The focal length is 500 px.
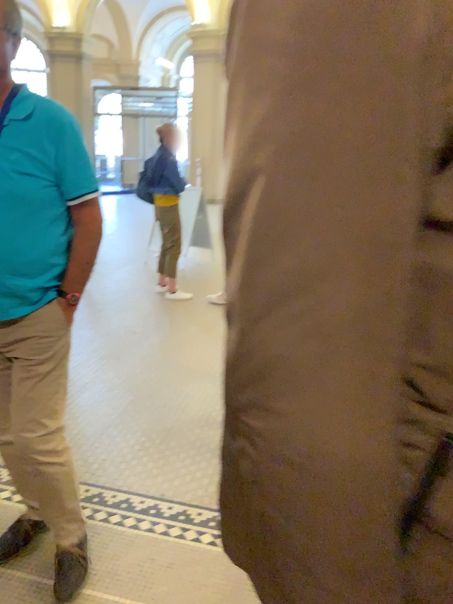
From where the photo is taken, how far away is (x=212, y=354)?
3.63 metres

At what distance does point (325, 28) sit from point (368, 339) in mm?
210

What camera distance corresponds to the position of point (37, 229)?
1.42m

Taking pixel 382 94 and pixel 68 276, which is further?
pixel 68 276

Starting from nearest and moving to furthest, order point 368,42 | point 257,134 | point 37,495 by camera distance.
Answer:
point 368,42
point 257,134
point 37,495

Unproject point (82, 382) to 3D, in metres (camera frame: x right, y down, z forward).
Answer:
(-0.91, 0.51, 3.16)

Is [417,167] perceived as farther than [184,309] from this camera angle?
No

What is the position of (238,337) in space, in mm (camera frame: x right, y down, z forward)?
(9, 30, 407)

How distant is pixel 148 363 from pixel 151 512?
150 cm

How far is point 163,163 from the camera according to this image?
462cm

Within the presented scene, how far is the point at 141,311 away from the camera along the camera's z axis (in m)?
4.51

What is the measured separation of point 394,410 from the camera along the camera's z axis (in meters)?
0.36

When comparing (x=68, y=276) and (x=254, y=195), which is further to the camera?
(x=68, y=276)

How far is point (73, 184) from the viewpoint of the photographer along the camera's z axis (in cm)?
145

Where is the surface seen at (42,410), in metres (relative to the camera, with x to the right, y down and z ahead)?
(-0.56, 0.34, 1.54)

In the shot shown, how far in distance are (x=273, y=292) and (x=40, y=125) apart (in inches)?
49.7

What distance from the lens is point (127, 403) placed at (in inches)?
113

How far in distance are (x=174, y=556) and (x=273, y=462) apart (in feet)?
5.36

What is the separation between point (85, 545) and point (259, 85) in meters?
1.82

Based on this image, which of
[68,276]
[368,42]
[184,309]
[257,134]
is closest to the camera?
[368,42]

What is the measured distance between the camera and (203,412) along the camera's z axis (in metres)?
2.81

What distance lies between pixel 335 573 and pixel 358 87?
0.35 metres

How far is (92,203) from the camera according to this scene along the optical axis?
1526 millimetres
